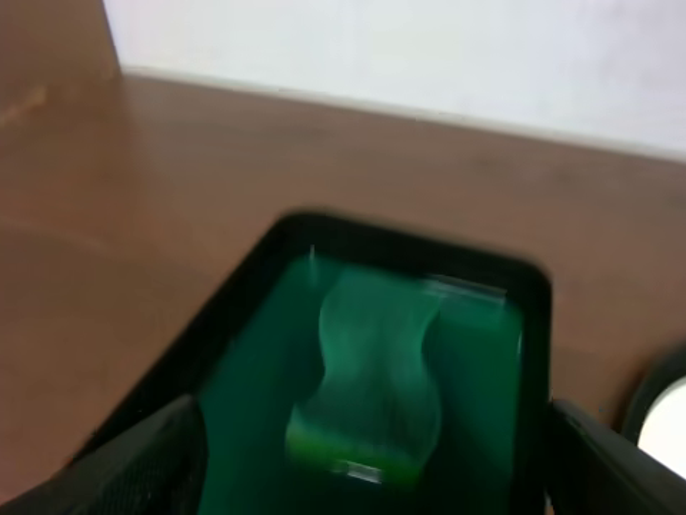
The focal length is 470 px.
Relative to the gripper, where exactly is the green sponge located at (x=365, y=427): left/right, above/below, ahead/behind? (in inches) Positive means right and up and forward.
[0, -4, 4]
